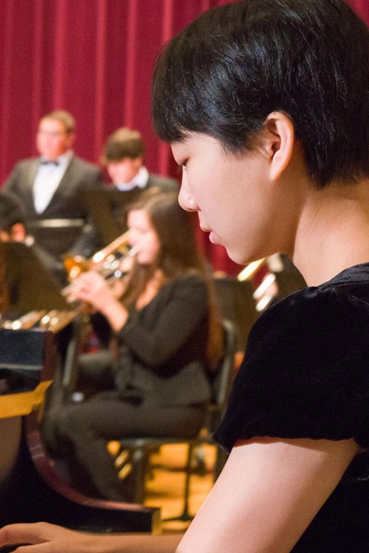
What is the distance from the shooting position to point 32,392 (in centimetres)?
147

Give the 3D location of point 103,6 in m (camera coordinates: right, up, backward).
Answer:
(-0.66, 2.20, -7.71)

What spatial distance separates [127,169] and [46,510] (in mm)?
5162

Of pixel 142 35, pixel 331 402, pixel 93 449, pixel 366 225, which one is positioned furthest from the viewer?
pixel 142 35

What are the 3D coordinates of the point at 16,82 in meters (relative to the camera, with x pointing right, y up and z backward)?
(-1.46, 1.68, -8.20)

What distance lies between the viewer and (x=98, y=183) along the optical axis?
6882 mm

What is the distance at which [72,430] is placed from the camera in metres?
3.69

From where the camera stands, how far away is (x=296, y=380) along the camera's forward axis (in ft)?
2.76

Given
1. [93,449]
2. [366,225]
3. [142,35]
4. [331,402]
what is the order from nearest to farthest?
[331,402] < [366,225] < [93,449] < [142,35]

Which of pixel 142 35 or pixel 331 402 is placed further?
pixel 142 35

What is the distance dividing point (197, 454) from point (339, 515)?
416cm

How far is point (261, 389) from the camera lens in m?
0.85

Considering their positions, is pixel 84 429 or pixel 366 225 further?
pixel 84 429

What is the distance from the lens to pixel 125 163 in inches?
256

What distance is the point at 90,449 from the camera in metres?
3.69

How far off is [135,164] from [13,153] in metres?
2.13

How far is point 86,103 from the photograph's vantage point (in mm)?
7924

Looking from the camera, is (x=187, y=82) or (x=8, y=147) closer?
(x=187, y=82)

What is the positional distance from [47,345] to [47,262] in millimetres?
3381

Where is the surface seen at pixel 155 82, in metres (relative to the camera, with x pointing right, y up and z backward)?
(-0.03, 0.21, -1.02)

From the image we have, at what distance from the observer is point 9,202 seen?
526 centimetres

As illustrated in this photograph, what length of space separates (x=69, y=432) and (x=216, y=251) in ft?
12.1

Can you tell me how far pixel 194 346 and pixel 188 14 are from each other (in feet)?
14.3
